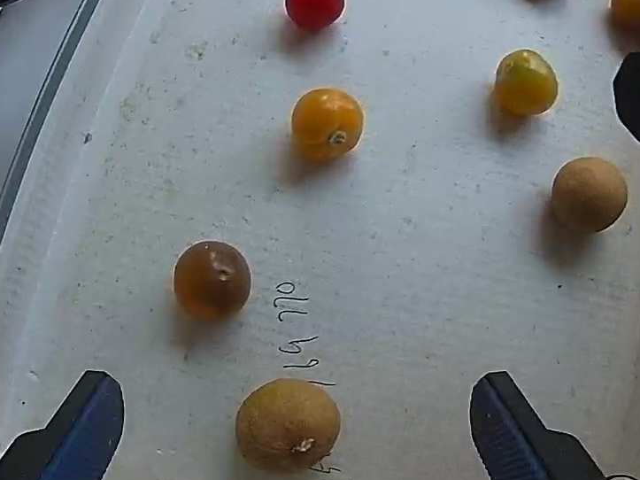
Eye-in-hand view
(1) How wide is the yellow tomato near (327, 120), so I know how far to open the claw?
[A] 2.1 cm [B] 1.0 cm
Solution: A
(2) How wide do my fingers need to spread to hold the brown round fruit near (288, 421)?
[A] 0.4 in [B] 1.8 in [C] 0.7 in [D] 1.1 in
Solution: D
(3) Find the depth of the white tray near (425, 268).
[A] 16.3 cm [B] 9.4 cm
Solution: A
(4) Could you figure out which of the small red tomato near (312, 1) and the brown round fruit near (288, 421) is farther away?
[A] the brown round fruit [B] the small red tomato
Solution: B
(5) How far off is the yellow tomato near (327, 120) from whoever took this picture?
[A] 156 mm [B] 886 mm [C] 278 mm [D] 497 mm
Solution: A
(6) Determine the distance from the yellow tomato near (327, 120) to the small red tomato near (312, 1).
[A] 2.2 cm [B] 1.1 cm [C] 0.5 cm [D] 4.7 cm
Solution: D
